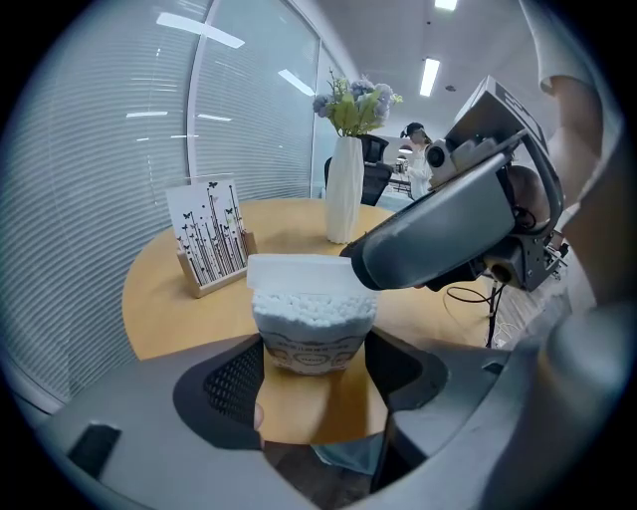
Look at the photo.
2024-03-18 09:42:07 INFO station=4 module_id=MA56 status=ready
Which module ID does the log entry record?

The log entry records the module ID MA56.

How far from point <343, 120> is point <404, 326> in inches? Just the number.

12.5

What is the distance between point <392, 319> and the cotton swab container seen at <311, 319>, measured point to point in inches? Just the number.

5.2

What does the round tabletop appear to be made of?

Light-coloured wood

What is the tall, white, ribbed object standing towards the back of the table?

It is a vase.

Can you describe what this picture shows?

A wide-angle view from a gripper shows its dark jaws around a clear container of small white pieces on a round table, with a flower vase, a framed picture, a second gripper device and an office behind.

